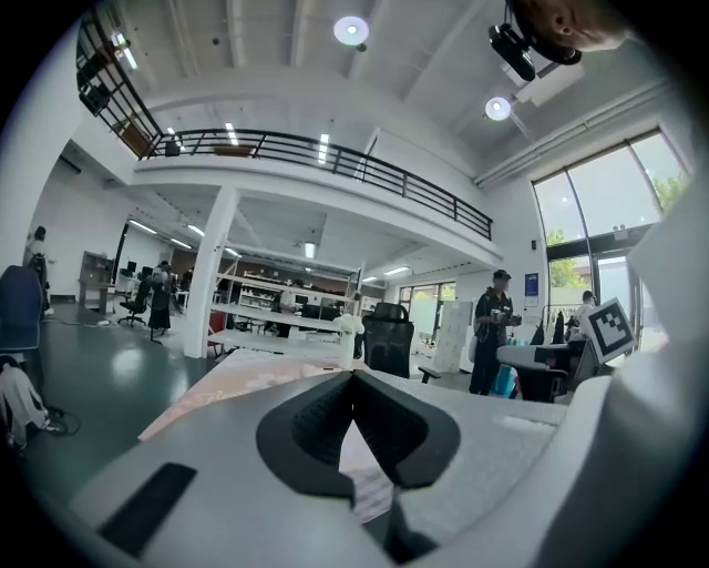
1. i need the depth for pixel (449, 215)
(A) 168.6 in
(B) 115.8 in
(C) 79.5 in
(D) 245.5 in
B
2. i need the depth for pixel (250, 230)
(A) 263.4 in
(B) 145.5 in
B
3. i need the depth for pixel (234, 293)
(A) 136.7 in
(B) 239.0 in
B
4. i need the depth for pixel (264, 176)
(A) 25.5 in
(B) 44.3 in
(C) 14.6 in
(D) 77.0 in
D
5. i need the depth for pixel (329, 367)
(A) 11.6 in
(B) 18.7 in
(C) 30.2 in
C
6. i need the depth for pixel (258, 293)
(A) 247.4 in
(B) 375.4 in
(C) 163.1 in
A
